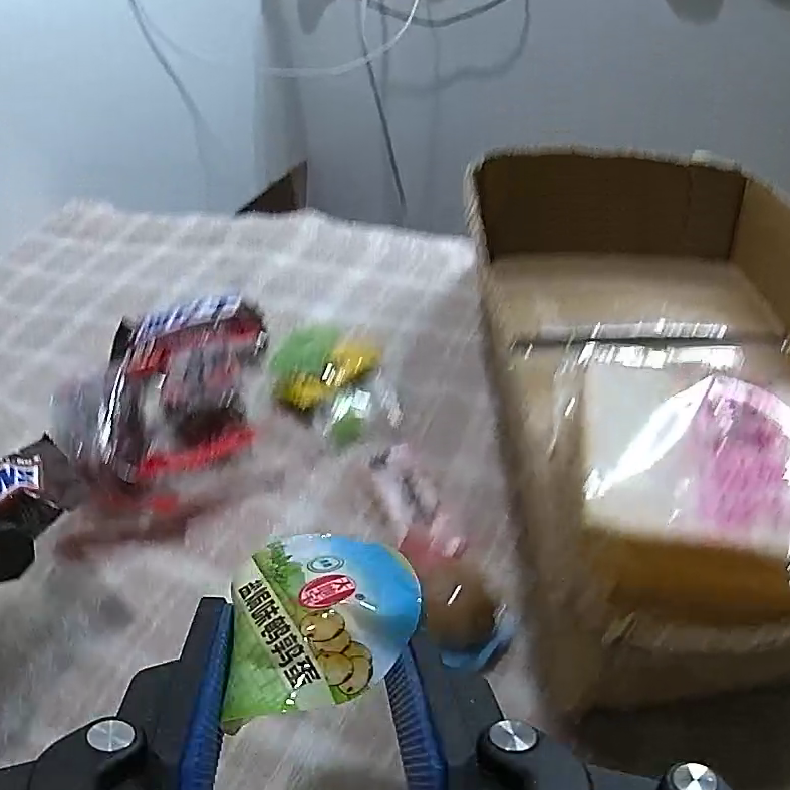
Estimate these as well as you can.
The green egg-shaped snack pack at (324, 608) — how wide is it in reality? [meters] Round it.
Probably around 0.03 meters.
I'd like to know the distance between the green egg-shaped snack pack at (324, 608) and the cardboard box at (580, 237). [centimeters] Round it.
28 centimeters
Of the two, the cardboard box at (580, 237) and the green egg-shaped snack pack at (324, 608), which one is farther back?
The cardboard box is further away.
